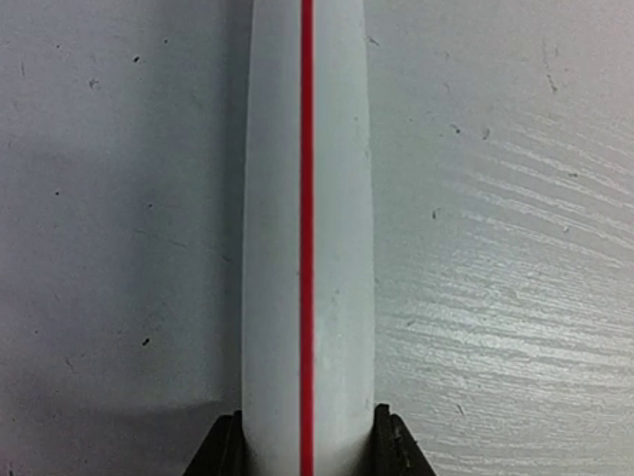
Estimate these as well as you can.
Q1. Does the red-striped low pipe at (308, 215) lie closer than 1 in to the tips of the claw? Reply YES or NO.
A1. NO.

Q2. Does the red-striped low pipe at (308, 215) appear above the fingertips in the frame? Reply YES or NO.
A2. YES.

